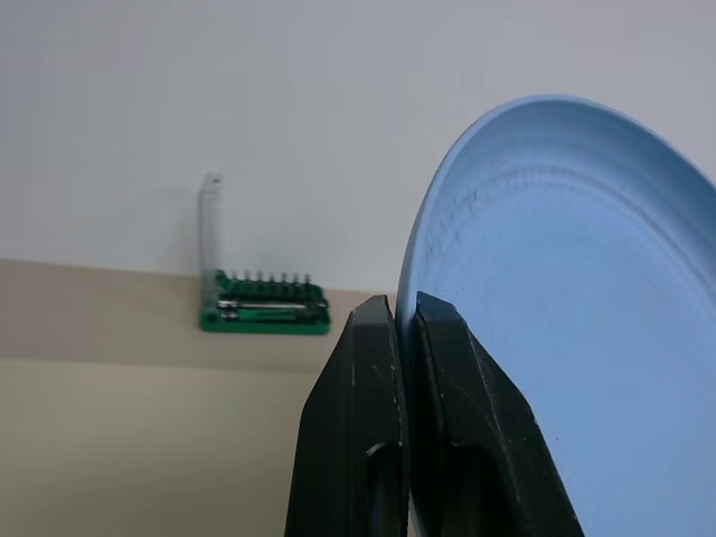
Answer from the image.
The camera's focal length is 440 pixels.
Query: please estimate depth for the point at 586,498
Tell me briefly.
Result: 11.9 cm or so.
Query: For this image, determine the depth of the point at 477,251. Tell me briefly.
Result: Around 13.3 cm.
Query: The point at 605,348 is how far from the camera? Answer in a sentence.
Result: It's roughly 15.1 cm from the lens.
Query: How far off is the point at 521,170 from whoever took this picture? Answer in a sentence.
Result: The camera is 15.2 cm from the point at 521,170.
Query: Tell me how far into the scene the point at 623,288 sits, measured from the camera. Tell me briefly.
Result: Roughly 16.8 cm.
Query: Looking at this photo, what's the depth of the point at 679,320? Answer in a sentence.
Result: It's roughly 18.1 cm from the lens.
